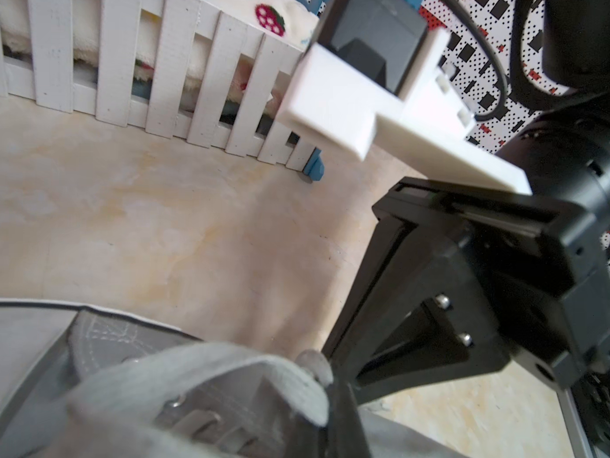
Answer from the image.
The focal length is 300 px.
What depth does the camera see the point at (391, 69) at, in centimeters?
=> 9.1cm
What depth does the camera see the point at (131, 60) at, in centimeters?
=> 20.6cm
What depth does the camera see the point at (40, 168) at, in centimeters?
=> 18.3cm
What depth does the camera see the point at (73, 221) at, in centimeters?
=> 17.2cm
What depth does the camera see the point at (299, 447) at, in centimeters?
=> 6.8cm
